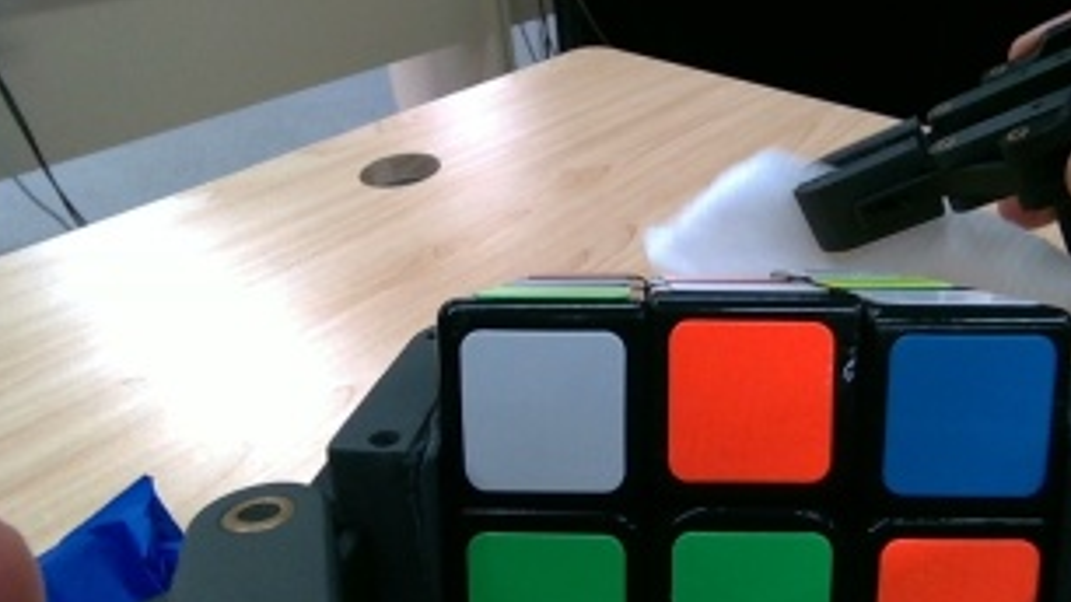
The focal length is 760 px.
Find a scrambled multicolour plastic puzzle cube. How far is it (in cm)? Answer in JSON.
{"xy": [750, 456], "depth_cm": 6.9}
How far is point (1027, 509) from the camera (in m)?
0.069
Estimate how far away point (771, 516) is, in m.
0.070
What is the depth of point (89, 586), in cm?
19.6
